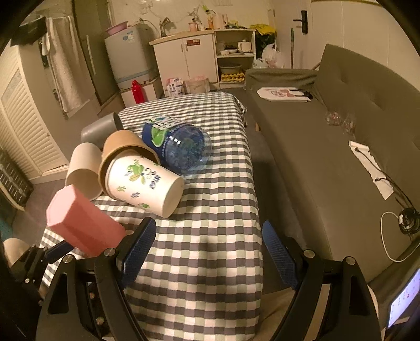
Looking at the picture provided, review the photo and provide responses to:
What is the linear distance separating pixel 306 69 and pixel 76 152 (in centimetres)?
135.7

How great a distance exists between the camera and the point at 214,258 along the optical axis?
15.4cm

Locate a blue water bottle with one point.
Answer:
[179, 147]

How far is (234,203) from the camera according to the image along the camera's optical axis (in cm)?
19.5

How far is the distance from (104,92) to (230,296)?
2.067 metres

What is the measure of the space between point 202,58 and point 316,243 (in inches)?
77.46

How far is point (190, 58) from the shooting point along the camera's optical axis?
150.3 centimetres

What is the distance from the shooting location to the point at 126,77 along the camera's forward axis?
1498mm

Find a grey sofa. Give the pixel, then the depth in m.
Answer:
[341, 147], 0.522 m

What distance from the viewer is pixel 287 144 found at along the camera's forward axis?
574mm

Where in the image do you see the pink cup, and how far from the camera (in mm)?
[81, 223], 112 mm

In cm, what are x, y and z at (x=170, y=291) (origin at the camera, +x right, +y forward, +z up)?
(-4.1, 13.2, -12.0)

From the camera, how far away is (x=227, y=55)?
1.547 metres

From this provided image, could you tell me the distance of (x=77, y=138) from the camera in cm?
101.2

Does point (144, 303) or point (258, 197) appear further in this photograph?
point (258, 197)

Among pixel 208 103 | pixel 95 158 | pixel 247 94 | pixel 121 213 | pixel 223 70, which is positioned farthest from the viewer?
pixel 223 70

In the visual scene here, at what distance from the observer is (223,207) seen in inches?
7.65

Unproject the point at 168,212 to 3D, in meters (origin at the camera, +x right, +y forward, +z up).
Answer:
(-0.048, 0.181, -0.042)

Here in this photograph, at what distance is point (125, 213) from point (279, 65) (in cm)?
203.8

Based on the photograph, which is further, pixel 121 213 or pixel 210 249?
pixel 121 213
